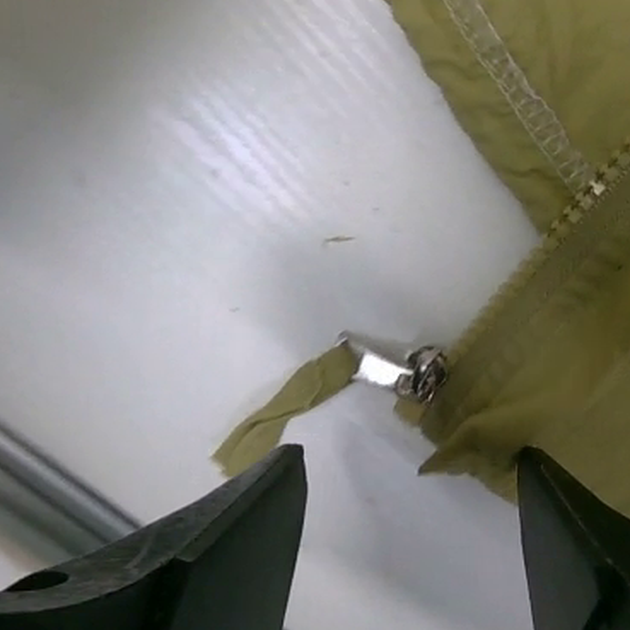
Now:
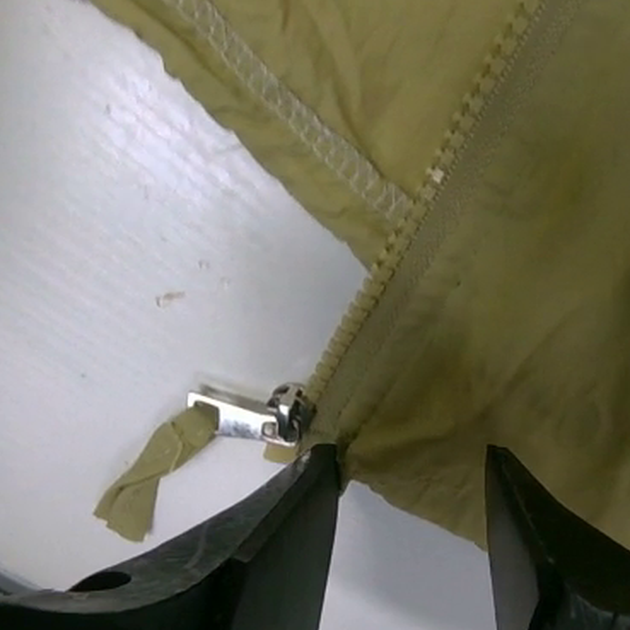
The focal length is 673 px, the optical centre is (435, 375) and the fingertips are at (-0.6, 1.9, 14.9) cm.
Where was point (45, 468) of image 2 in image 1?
[179, 399]
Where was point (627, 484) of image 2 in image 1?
out of view
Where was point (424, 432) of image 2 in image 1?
[546, 409]
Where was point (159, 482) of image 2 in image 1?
[287, 423]
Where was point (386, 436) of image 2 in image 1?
[507, 410]
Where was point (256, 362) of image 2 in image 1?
[410, 311]
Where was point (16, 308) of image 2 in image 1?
[182, 233]
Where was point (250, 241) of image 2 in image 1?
[429, 194]
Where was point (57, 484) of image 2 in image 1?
[190, 414]
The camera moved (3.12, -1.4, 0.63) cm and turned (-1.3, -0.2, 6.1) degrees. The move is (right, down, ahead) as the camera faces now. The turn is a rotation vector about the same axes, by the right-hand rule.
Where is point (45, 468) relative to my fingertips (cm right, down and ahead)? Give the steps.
Same point in image 1: (179, 399)
Lens distortion: small
Without the rotation = (179, 399) rotated by (1.3, 0.2, -6.1) degrees = (185, 411)
Parallax in x = 185 - 45 = 140 px
Pixels from centre = 185 - 435 = -250 px
Depth = (focal length · move right - pixels from centre · move ahead) / parallax = (673 · 3.12 - (-250) · 0.63) / 140 = (2099.76 - (-157.5)) / 140 = 2257.26 / 140 = 16.1 cm
Right of the camera = (x - centre x) · depth / focal length = (45 - 435) · 16.1 / 673 = -9.3 cm
Down from the camera = (y - centre y) · depth / focal length = (468 - 375) · 16.1 / 673 = 2.2 cm
From the fingertips = (right, down, depth) - fingertips = (-9.3, 2.2, 16.1) - (-0.6, 1.9, 14.9) = (-8.7, 0.3, 1.2) cm
Is that point where the fingertips would close? no
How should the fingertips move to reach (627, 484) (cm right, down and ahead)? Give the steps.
Same point in image 1: out of view, so can't triangulate
Depth ≈ 15.4 cm
Right of the camera = (x - centre x) · depth / focal length = (627 - 435) · 15.4 / 673 = 4.4 cm
Down from the camera = (y - centre y) · depth / focal length = (484 - 375) · 15.4 / 673 = 2.5 cm
From the fingertips = (right, down, depth) - fingertips = (4.4, 2.5, 15.4) - (-0.6, 1.9, 14.9) = (5.0, 0.6, 0.5) cm
Is that point where the fingertips would close? no
